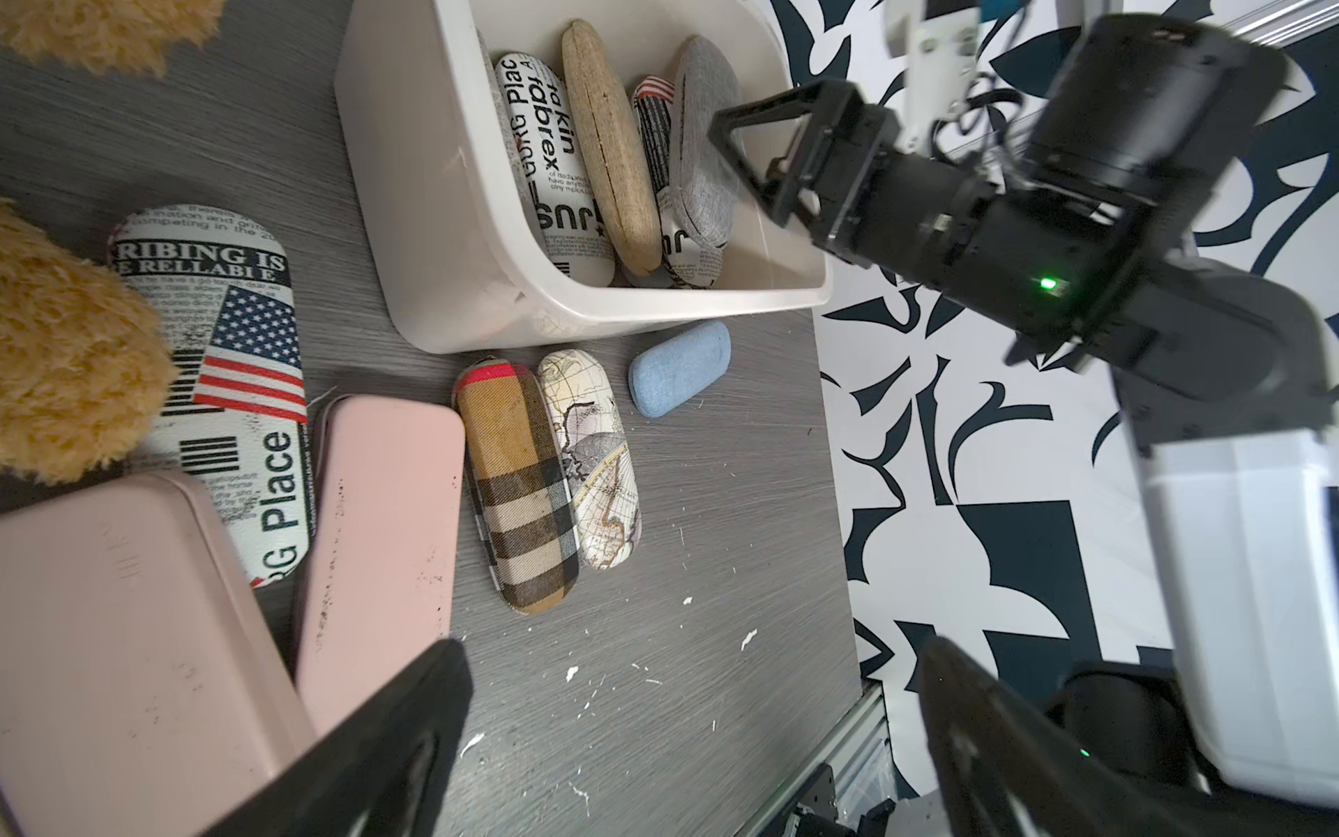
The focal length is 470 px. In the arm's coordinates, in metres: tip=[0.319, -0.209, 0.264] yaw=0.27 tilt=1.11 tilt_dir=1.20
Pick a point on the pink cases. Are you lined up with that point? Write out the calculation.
Pink cases: at (386, 543)
Where the gripper would land if lowered vertically: (347, 616)
Error right in the picture ≈ 0.010 m
Error up in the picture ≈ 0.033 m
Picture right, in the arm's axes = (cos(yaw), sin(yaw)) = (cos(0.27), sin(0.27)) = (0.964, 0.267)
Picture up, in the arm's axes = (-sin(yaw), cos(yaw)) = (-0.267, 0.964)
Move = error right · picture right + error up · picture up = 0.010 · (0.964, 0.267) + 0.033 · (-0.267, 0.964) = (0.001, 0.034) m
New position = tip + move = (0.319, -0.209) + (0.001, 0.034) = (0.320, -0.175) m
Length of the move = √(0.001² + 0.034²) = 0.034 m
Lined up (within 0.02 m)? 0.034 ≥ 0.02, so no
